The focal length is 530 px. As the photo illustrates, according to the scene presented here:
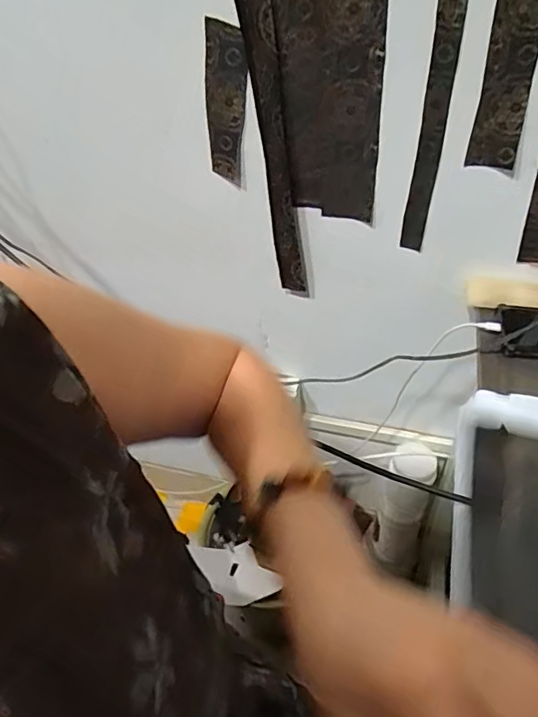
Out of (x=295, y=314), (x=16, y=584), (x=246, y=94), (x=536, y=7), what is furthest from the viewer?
(x=295, y=314)

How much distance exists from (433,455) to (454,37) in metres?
0.608

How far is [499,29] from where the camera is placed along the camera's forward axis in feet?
1.614

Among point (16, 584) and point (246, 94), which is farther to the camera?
point (246, 94)

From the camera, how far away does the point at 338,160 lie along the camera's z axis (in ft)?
2.052

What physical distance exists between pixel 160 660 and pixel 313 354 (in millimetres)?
593

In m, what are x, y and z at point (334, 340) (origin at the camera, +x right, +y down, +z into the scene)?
(0.098, -0.027, 0.789)

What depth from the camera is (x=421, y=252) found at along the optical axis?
0.671m

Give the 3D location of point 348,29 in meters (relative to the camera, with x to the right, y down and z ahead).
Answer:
(0.078, -0.323, 0.519)

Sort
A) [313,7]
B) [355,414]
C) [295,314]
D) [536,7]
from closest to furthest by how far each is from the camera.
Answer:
[536,7] → [313,7] → [295,314] → [355,414]

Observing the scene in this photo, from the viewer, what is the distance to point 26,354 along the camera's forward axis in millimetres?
243

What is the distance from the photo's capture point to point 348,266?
2.392 feet

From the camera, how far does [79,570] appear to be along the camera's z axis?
0.748ft

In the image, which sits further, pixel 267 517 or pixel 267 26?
pixel 267 26

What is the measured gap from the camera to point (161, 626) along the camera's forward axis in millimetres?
258

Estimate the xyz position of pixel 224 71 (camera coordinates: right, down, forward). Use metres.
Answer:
(-0.049, -0.317, 0.584)

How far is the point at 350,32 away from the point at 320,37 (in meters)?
0.031

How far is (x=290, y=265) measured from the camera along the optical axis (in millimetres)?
723

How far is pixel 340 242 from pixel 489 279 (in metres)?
0.196

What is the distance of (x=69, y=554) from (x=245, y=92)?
0.532m

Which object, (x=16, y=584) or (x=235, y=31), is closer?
(x=16, y=584)

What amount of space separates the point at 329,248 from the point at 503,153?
0.806 ft

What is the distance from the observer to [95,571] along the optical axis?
9.28 inches
